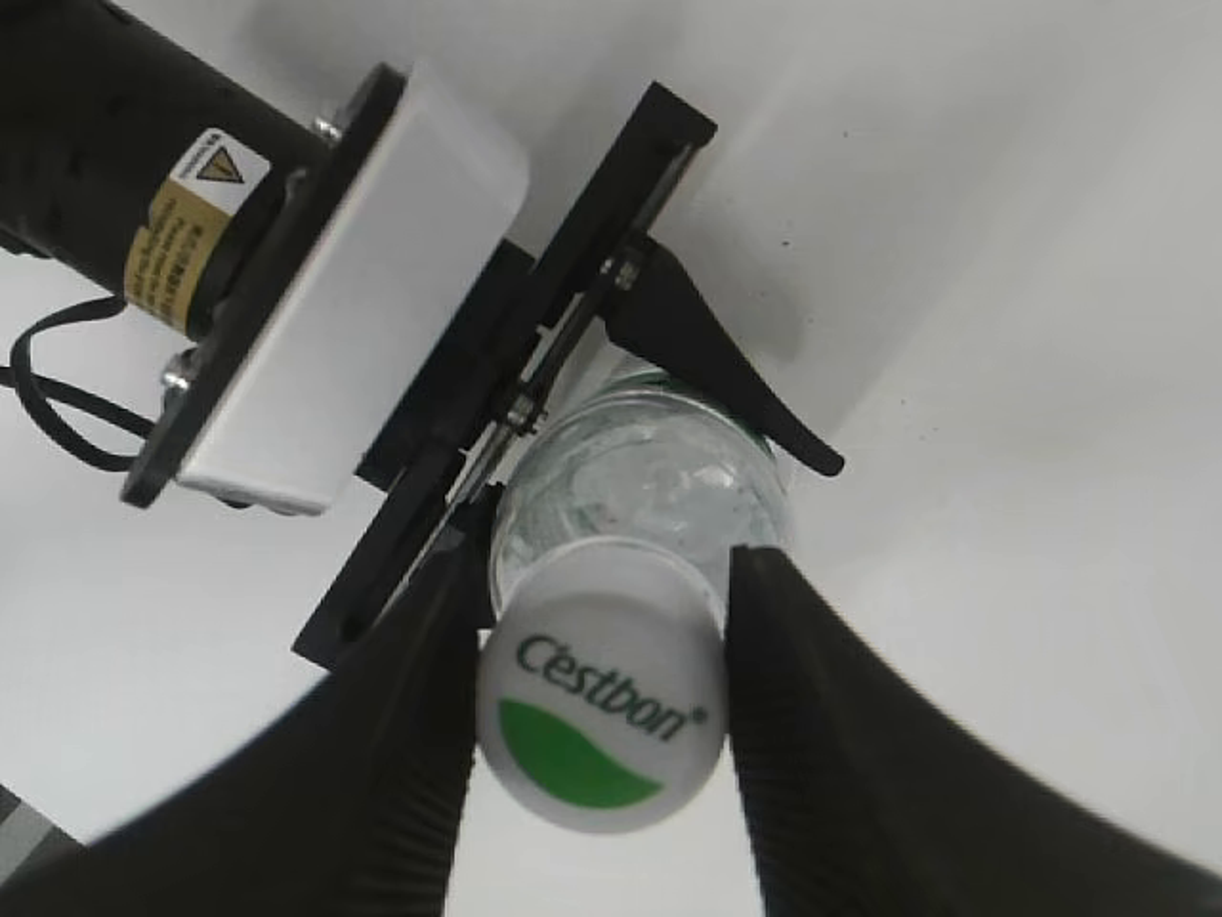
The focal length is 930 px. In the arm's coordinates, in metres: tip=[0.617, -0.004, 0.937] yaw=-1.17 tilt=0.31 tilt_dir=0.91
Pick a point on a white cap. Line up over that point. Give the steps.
White cap: pixel (602, 723)
Spot straight below the gripper: (607, 619)
Gap right in the picture ≈ 0.003 m
Gap up in the picture ≈ -0.002 m
Picture right, in the arm's axes = (cos(yaw), sin(yaw)) = (cos(-1.17), sin(-1.17)) = (0.390, -0.921)
Picture up, in the arm's axes = (-sin(yaw), cos(yaw)) = (0.921, 0.390)
Move = gap right × picture right + gap up × picture up = 0.003 × (0.390, -0.921) + (-0.002) × (0.921, 0.390) = (-0.001, -0.004) m
Target = tip + move = (0.617, -0.004) + (-0.001, -0.004) = (0.616, -0.008) m
Distance to move = √((-0.001)² + (-0.004)²) = 0.004 m
Lined up before moving (within 0.02 m)? 0.004 < 0.02, so yes
